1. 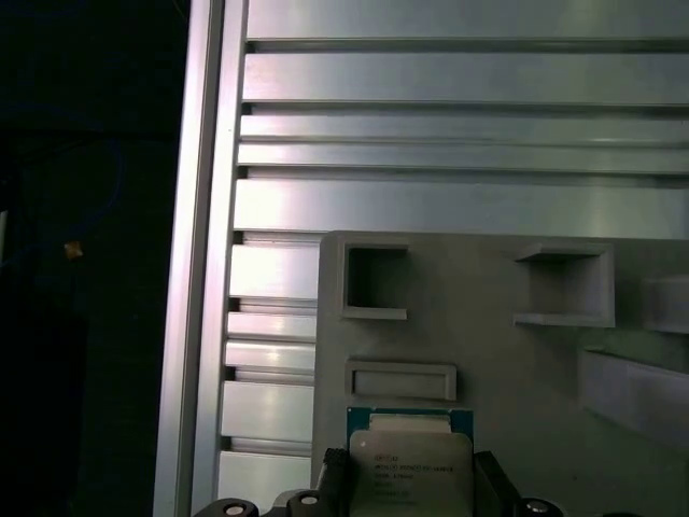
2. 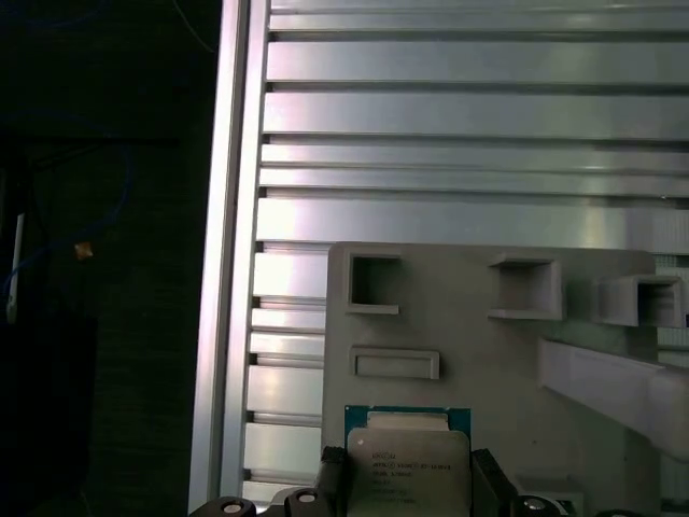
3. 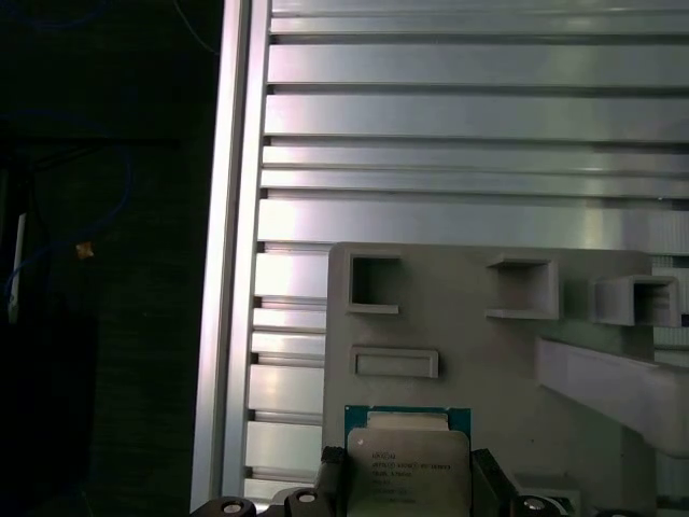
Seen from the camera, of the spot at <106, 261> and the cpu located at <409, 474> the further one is the spot at <106, 261>.
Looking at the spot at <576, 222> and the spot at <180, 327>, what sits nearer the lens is the spot at <576, 222>.
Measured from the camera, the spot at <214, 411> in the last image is 30.0 centimeters away.
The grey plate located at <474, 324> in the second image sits 28.2 centimeters from the camera.
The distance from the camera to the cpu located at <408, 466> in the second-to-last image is 12.3 centimeters.
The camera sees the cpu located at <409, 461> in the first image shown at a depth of 12.4 centimeters.
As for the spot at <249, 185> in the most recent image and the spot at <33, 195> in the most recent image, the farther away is the spot at <33, 195> in the most recent image.
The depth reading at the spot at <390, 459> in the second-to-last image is 12.4 centimeters.
